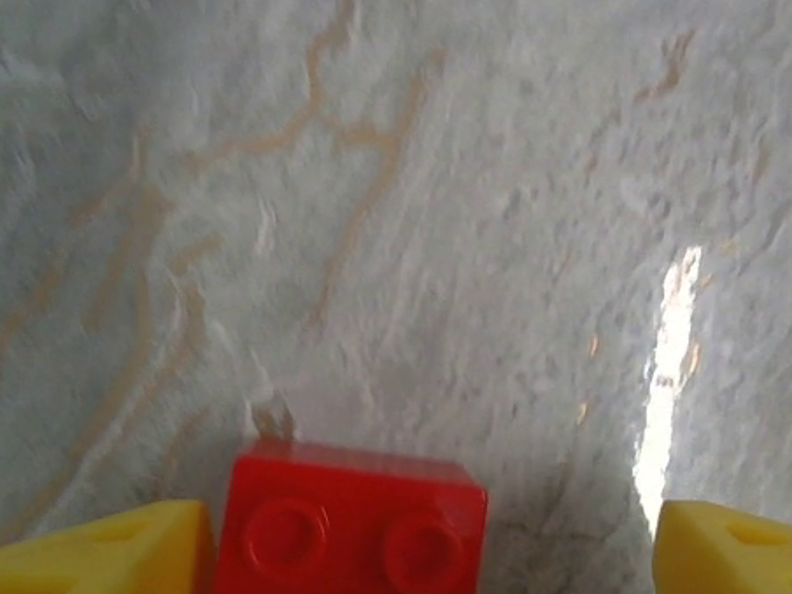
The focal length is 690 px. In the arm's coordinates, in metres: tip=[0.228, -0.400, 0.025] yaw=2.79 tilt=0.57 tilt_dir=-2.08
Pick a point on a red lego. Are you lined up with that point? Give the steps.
Red lego: at (351, 551)
Going straight down, the gripper lands at: (433, 540)
Error right in the image ≈ -0.011 m
Error up in the image ≈ 0.001 m
Image right, in the arm's axes = (cos(yaw), sin(yaw)) = (cos(2.79), sin(2.79)) = (-0.939, 0.344)
Image up, in the arm's axes = (-sin(yaw), cos(yaw)) = (-0.344, -0.939)
Move = error right × image right + error up × image up = -0.011 × (-0.939, 0.344) + 0.001 × (-0.344, -0.939) = (0.010, -0.005) m
Target = tip + move = (0.228, -0.400) + (0.010, -0.005) = (0.238, -0.405) m
Length of the move = √(0.010² + (-0.005)²) = 0.011 m
Lined up (within 0.02 m)? 0.011 < 0.02, so yes
